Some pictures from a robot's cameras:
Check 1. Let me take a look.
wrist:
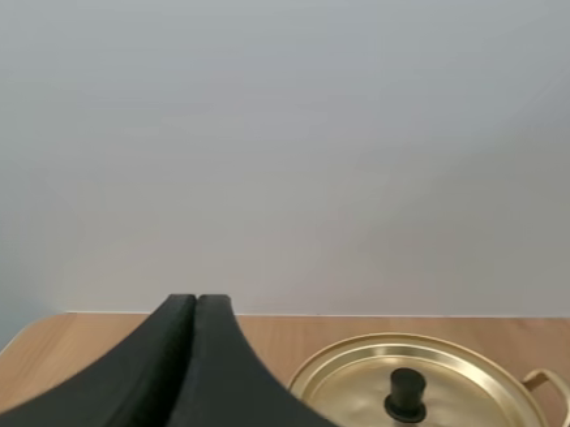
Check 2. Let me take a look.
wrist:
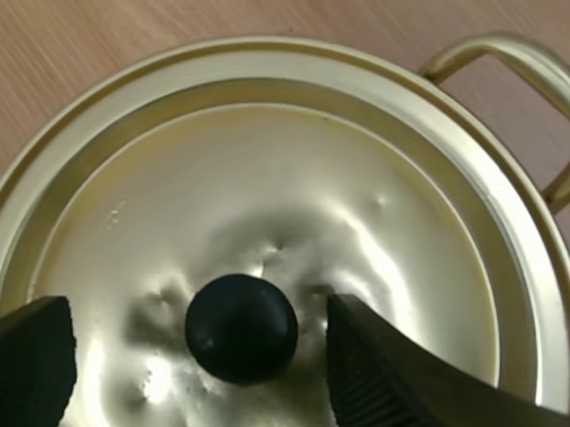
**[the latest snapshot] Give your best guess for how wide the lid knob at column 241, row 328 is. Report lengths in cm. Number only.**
2.6

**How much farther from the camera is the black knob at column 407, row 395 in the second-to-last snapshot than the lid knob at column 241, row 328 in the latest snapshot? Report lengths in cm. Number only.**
20.8

